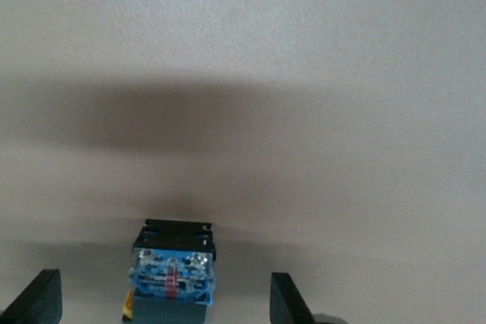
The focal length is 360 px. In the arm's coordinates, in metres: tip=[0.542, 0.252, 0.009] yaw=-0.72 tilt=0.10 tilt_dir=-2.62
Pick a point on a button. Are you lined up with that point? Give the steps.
Button: pixel (172, 274)
Going straight down, the gripper lands at: (169, 281)
Offset right in the picture: about 0.003 m
Offset up in the picture: about 0.013 m
Picture right, in the arm's axes = (cos(yaw), sin(yaw)) = (cos(-0.72), sin(-0.72)) = (0.752, -0.659)
Picture up, in the arm's axes = (-sin(yaw), cos(yaw)) = (0.659, 0.752)
Move = offset right * picture right + offset up * picture up = 0.003 * (0.752, -0.659) + 0.013 * (0.659, 0.752) = (0.011, 0.008) m
Goal = tip + move = (0.542, 0.252) + (0.011, 0.008) = (0.553, 0.260) m
Length of the move = sqrt(0.011^2 + 0.008^2) = 0.014 m
Lined up (within 0.02 m)? 0.014 < 0.02, so yes
